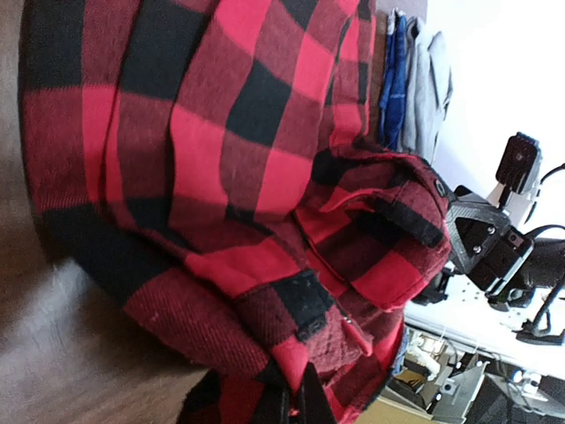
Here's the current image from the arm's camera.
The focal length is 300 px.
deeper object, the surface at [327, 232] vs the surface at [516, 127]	the surface at [516, 127]
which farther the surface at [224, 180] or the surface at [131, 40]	the surface at [224, 180]
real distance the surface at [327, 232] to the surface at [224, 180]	0.08 m
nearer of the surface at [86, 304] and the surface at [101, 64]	the surface at [101, 64]
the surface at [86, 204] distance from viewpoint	0.08 m
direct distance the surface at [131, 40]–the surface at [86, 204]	0.06 m
